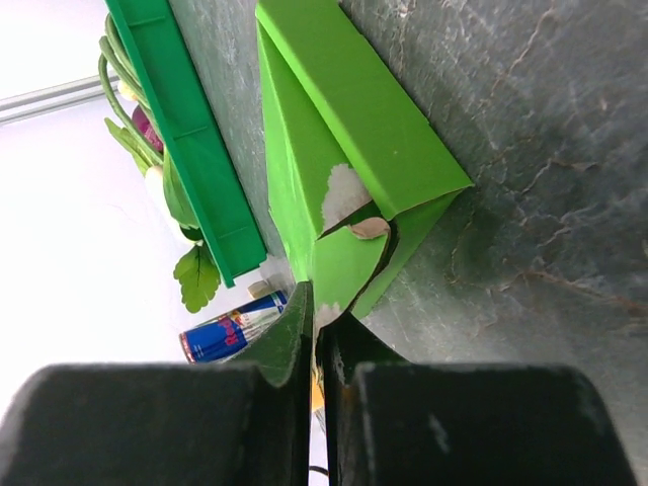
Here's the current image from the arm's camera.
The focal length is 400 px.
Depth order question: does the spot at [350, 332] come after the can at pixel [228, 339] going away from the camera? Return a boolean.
False
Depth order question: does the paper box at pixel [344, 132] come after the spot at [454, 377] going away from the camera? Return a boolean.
True
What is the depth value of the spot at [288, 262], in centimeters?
39.5 cm
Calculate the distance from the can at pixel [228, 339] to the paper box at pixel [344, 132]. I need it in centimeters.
40.0 cm
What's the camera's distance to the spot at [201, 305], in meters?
0.541 m
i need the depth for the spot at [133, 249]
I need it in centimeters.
71.2 cm
